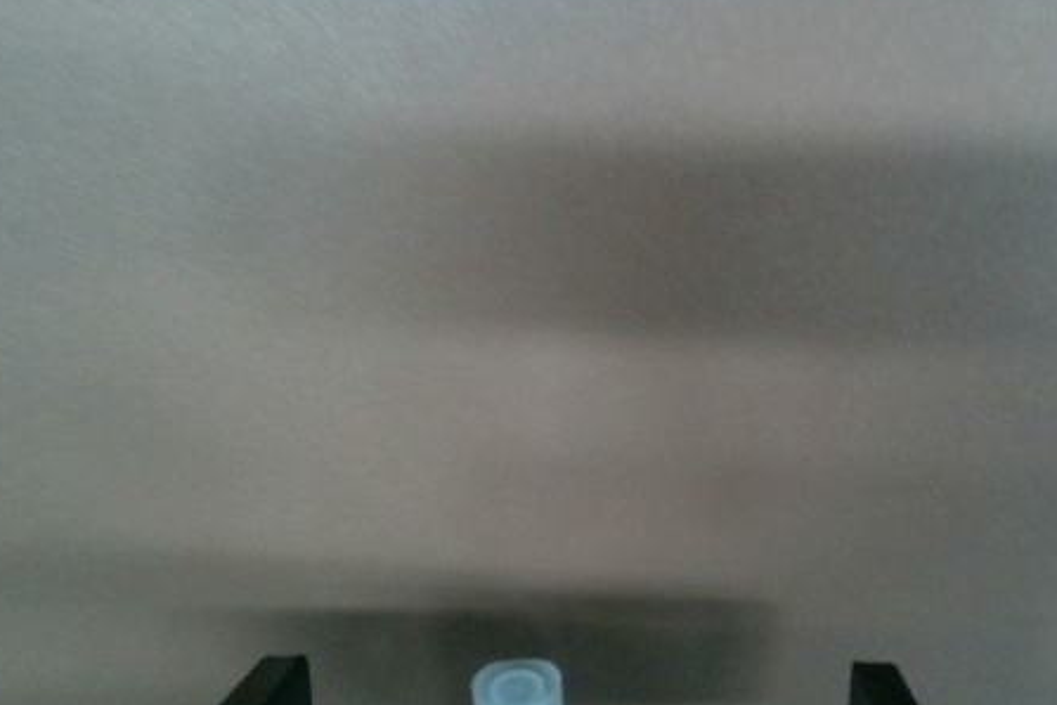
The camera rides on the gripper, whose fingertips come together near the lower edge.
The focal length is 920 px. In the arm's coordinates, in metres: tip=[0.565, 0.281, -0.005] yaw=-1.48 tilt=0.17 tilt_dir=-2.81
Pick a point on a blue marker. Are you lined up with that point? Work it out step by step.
Blue marker: at (516, 691)
Spot straight below the gripper: (591, 680)
Offset right in the picture ≈ -0.013 m
Offset up in the picture ≈ 0.001 m
Picture right, in the arm's axes = (cos(yaw), sin(yaw)) = (cos(-1.48), sin(-1.48)) = (0.091, -0.996)
Picture up, in the arm's axes = (-sin(yaw), cos(yaw)) = (0.996, 0.091)
Move = offset right × picture right + offset up × picture up = -0.013 × (0.091, -0.996) + 0.001 × (0.996, 0.091) = (0.000, 0.013) m
Goal = tip + move = (0.565, 0.281) + (0.000, 0.013) = (0.565, 0.294) m
Length of the move = √(0.000² + 0.013²) = 0.013 m
Lined up (within 0.02 m)? 0.013 < 0.02, so yes
